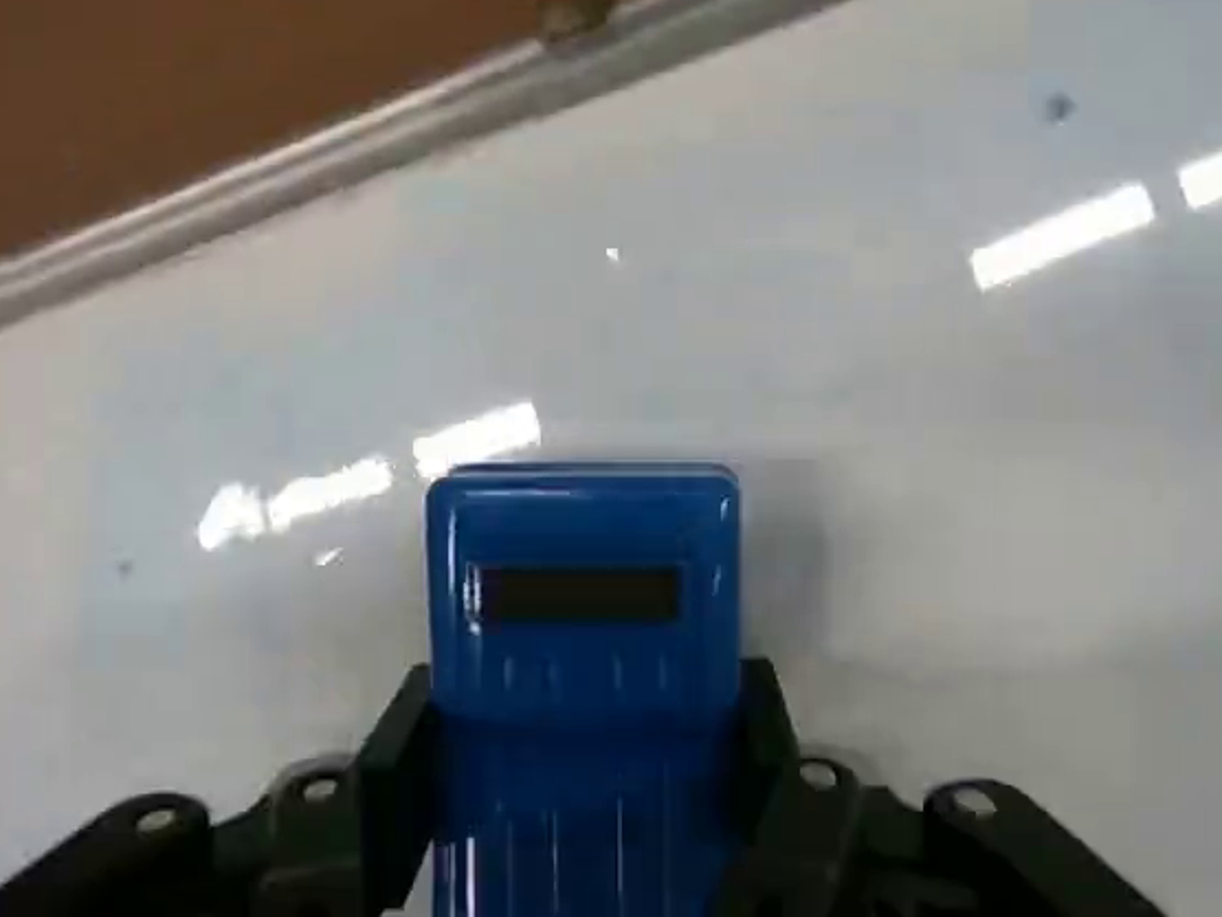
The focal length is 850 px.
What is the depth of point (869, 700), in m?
0.16
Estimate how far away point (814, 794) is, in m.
0.10
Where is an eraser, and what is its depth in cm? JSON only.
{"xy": [581, 588], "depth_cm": 12.9}
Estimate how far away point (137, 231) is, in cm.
19.8
